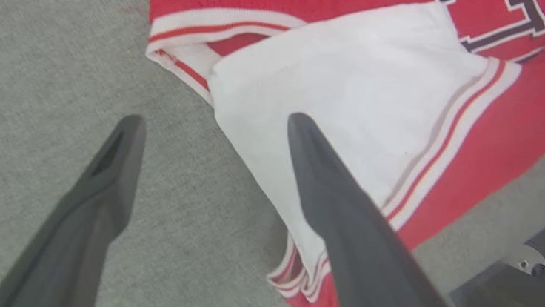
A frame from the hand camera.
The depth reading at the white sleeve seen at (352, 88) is 188 millimetres.
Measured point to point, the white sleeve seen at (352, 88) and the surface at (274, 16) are 54 millimetres apart.
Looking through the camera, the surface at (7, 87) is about 169 millimetres away.
